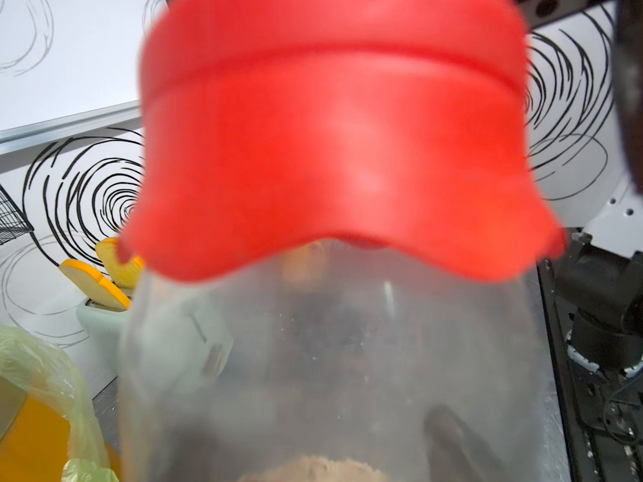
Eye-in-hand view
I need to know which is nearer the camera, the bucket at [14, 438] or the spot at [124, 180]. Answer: The bucket at [14, 438].
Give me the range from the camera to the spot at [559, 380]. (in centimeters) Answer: About 35.5 centimeters.
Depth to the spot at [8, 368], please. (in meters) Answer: About 0.196 meters.
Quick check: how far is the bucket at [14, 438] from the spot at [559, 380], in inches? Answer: About 20.4 inches.
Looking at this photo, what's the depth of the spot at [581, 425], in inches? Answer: About 12.2 inches.
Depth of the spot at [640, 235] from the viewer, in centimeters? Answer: About 28.0 centimeters.
